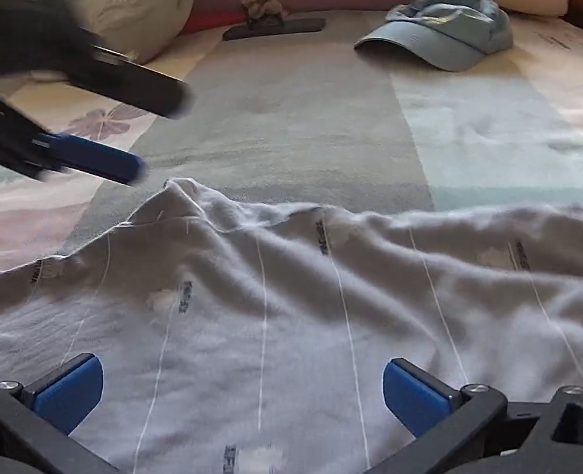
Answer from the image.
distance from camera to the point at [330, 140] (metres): 0.342
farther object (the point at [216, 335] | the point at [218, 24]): point at [218, 24]
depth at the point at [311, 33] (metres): 0.621
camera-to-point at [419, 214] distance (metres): 0.238
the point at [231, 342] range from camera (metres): 0.193
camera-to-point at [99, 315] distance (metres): 0.208
